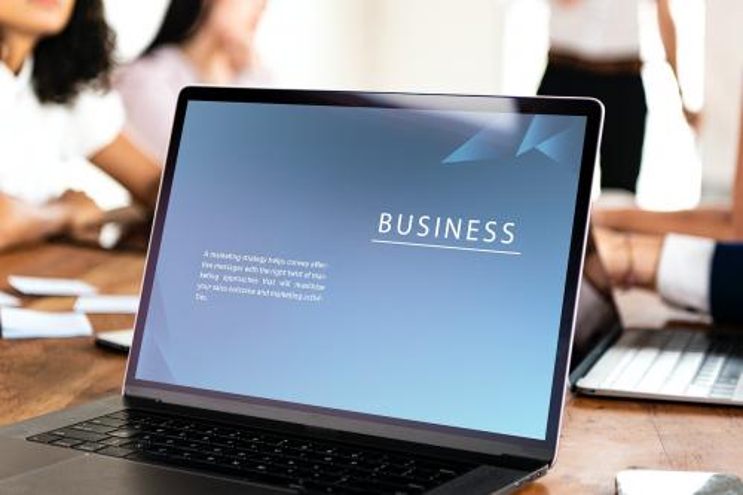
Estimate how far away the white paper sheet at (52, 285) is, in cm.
185.4
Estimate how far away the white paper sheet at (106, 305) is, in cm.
174.6
